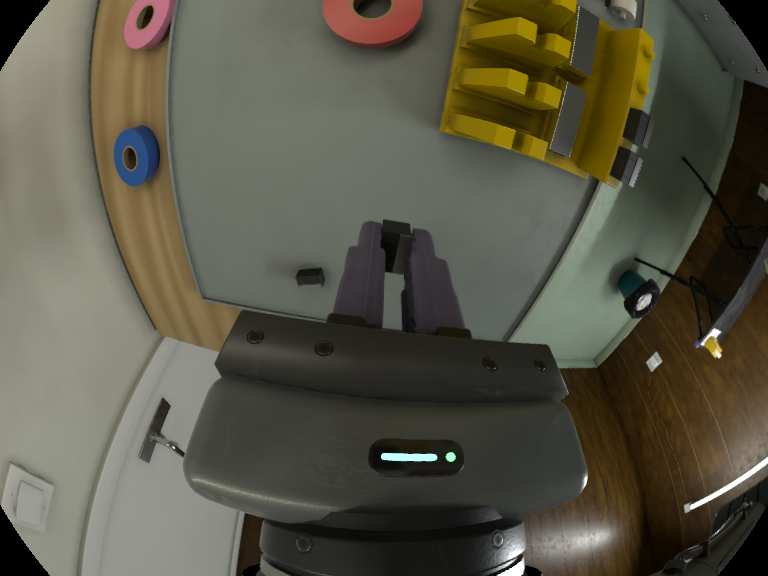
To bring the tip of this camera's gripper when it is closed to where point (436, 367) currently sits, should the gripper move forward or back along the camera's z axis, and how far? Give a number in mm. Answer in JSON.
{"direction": "back", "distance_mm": 89}

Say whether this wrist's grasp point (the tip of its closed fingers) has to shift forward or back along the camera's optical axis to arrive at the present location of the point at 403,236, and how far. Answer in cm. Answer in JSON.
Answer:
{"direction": "back", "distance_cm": 1.8}

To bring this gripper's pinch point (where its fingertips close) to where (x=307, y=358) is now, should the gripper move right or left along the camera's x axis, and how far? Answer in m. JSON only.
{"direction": "left", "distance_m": 0.023}

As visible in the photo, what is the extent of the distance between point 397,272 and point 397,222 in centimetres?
2.8

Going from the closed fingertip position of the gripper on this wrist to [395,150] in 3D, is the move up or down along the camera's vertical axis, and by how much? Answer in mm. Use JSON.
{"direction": "up", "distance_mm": 84}

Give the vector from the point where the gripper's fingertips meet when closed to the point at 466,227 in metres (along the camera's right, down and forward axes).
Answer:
(0.070, -0.031, 0.080)

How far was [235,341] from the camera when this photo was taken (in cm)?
5.8

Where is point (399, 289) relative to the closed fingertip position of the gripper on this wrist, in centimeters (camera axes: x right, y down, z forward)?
(1.1, 2.6, 12.9)

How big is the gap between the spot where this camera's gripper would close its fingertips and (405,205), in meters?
0.084

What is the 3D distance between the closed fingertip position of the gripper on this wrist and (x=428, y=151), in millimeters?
97

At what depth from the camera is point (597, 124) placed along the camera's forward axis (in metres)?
0.139

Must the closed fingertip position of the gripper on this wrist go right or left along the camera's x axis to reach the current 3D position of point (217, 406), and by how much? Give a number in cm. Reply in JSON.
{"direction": "left", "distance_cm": 4.0}

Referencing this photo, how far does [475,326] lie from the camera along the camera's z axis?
1.036 ft

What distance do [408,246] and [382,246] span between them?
0.014 metres

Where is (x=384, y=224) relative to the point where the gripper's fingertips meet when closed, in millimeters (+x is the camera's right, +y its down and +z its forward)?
(-5, -9, -14)

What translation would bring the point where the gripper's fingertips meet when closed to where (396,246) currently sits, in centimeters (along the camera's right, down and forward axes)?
(0.1, 0.2, -1.3)

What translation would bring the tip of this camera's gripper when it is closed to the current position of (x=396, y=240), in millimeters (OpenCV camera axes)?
(1, -1, -16)

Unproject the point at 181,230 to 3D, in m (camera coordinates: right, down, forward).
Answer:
(-0.223, -0.063, 0.229)

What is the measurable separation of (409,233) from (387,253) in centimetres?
1.6

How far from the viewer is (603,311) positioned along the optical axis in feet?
4.877
